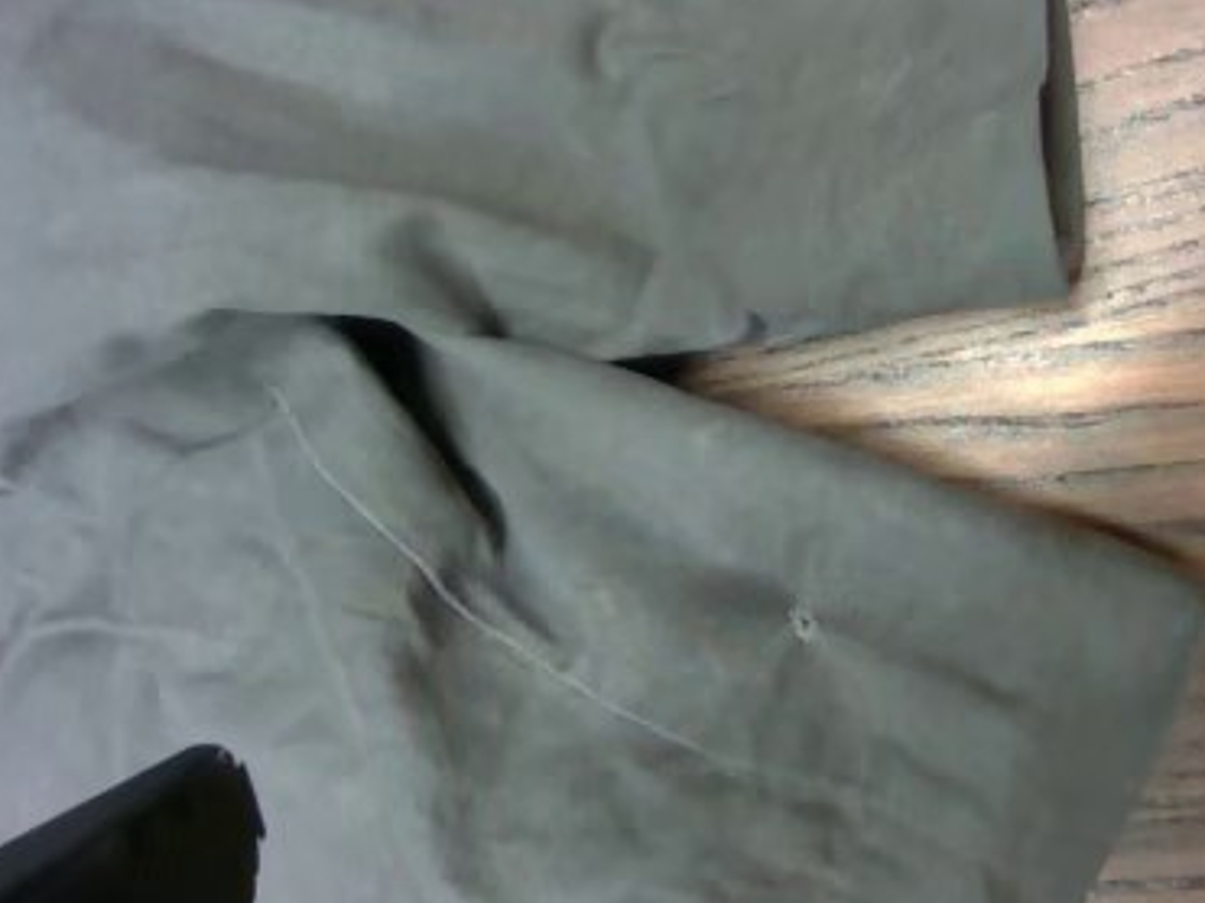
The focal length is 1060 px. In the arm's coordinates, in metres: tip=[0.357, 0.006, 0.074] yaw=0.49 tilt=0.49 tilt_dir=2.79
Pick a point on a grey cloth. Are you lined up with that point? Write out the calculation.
Grey cloth: pixel (254, 147)
Where the gripper would land: (916, 604)
Gap right in the picture ≈ -0.130 m
Gap up in the picture ≈ 0.079 m
Picture right, in the arm's axes = (cos(yaw), sin(yaw)) = (cos(0.49), sin(0.49)) = (0.882, 0.471)
Picture up, in the arm's axes = (-sin(yaw), cos(yaw)) = (-0.471, 0.882)
Move = gap right * picture right + gap up * picture up = -0.130 * (0.882, 0.471) + 0.079 * (-0.471, 0.882) = (-0.152, 0.008) m
New position = tip + move = (0.357, 0.006) + (-0.152, 0.008) = (0.205, 0.014) m
Length of the move = sqrt((-0.152)^2 + 0.008^2) = 0.152 m
Lined up (within 0.02 m)? 0.152 >= 0.02, so no
